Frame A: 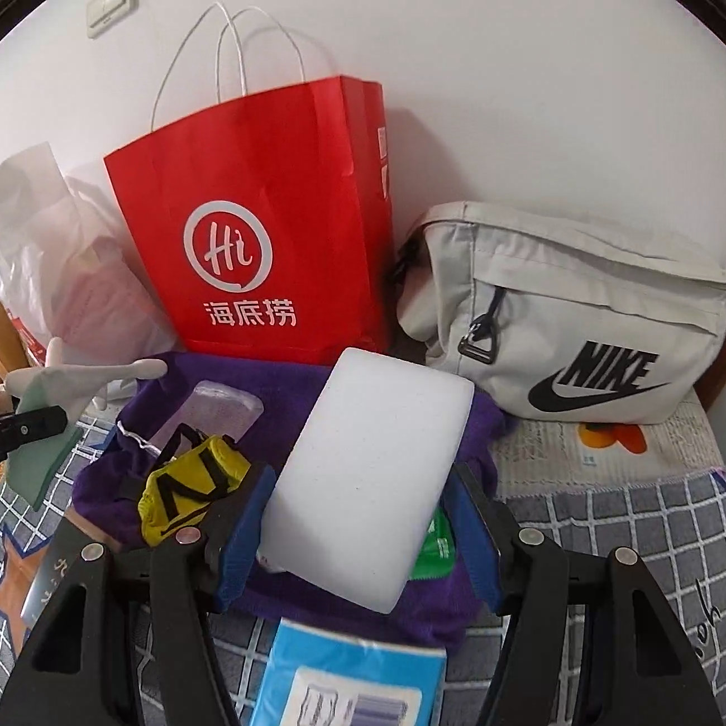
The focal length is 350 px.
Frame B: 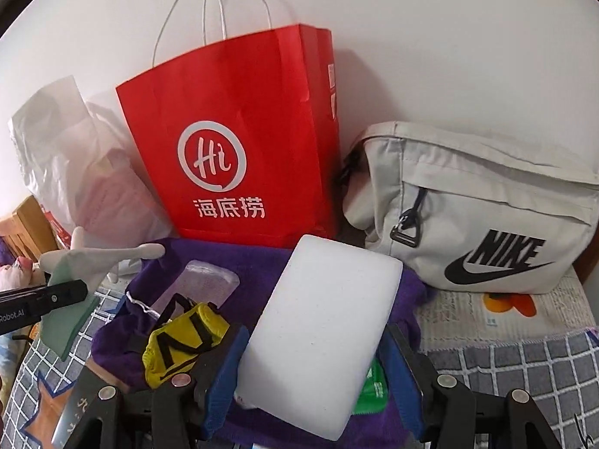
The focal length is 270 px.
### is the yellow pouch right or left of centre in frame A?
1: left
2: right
1

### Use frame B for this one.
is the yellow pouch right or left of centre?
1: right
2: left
2

